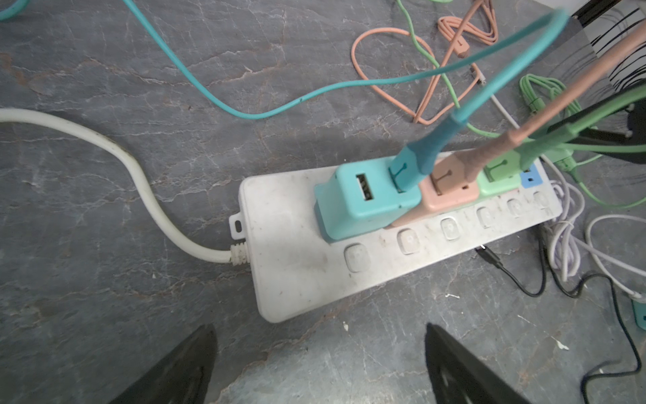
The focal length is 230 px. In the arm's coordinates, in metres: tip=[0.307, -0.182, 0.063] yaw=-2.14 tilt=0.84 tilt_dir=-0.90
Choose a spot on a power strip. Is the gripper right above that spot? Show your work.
Power strip: at (290, 273)
Where the gripper would land: (301, 320)
Error right in the image: about -0.008 m
Error up in the image: about 0.023 m
Image right, in the arm's axes = (cos(yaw), sin(yaw)) = (cos(-2.14), sin(-2.14)) = (-0.539, -0.842)
Image up, in the arm's axes = (-sin(yaw), cos(yaw)) = (0.842, -0.539)
Move = error right * image right + error up * image up = -0.008 * (-0.539, -0.842) + 0.023 * (0.842, -0.539) = (0.024, -0.006) m
Target = tip + move = (0.307, -0.182) + (0.024, -0.006) = (0.331, -0.188) m
Distance to move = sqrt(0.024^2 + (-0.006)^2) = 0.025 m
Lined up (within 0.02 m)? 0.025 >= 0.02, so no
